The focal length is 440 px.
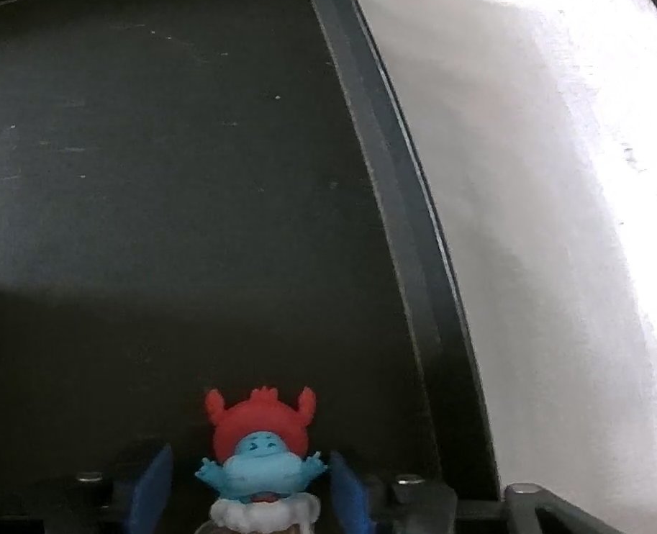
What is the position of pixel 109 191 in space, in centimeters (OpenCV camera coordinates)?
(-7.7, -2.9, 14.6)

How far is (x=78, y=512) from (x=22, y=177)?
13.2 cm

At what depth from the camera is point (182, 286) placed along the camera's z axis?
14.3cm

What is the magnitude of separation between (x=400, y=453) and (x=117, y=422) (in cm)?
9.7

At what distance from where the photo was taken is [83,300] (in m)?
0.14

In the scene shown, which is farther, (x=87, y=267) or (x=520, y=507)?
(x=87, y=267)

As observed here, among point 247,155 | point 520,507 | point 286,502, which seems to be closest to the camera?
point 520,507

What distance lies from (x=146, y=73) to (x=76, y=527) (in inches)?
6.54

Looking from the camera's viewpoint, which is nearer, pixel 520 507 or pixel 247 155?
pixel 520 507

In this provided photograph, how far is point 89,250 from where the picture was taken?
5.50 inches

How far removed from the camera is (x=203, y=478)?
117mm

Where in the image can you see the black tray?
[128, 154]

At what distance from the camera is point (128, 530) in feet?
0.24

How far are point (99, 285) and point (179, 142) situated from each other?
0.200ft

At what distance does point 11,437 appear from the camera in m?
0.12

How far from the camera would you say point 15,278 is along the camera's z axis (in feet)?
0.43

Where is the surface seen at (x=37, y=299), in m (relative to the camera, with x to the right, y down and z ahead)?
(-0.100, 0.009, 0.131)

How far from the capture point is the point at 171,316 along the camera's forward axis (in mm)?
140
